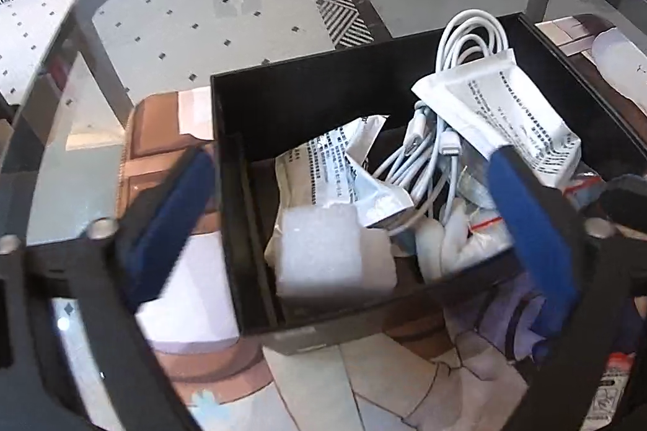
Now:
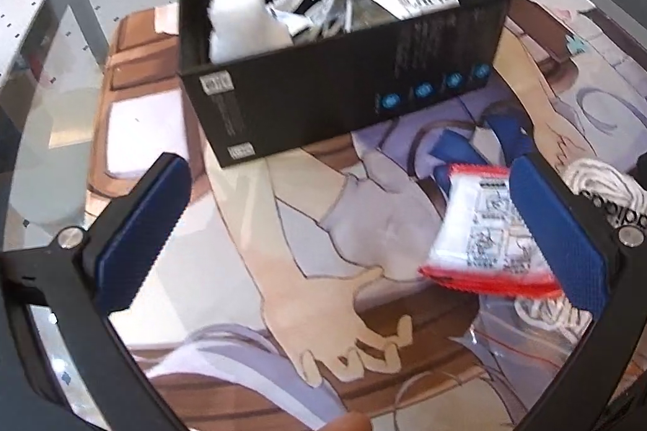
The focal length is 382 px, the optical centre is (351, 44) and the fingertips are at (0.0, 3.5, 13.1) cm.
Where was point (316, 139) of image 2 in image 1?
[402, 322]
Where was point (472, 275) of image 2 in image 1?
out of view
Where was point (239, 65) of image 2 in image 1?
[333, 319]
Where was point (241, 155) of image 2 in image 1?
[310, 348]
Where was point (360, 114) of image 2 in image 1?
[461, 299]
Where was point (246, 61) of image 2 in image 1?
[339, 308]
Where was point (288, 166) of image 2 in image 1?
[367, 354]
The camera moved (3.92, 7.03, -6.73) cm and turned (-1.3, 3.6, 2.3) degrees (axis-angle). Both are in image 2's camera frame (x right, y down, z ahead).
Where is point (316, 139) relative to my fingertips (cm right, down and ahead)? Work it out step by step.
Same point in image 1: (402, 322)
Lens distortion: too large to triangulate
Depth: about 20.9 cm
Right of the camera = (x - centre x) * depth / focal length = (316 - 351) * 20.9 / 382 = -1.9 cm
Down from the camera = (y - centre y) * depth / focal length = (139 - 44) * 20.9 / 382 = 5.2 cm
Offset = (right, down, depth) - fingertips = (-1.9, 5.2, 20.9) - (0.0, 3.5, 13.1) = (-1.9, 1.7, 7.8) cm
Would closing now pinch that exact spot? no
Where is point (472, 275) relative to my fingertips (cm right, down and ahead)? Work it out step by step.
Same point in image 1: out of view, so can't triangulate
Depth: about 13.1 cm
Right of the camera: about 5.0 cm
Down from the camera: about 9.6 cm
Offset = (right, down, depth) - fingertips = (5.0, 9.6, 13.1) - (0.0, 3.5, 13.1) = (5.0, 6.1, 0.0) cm
Would closing now pinch that exact spot? no
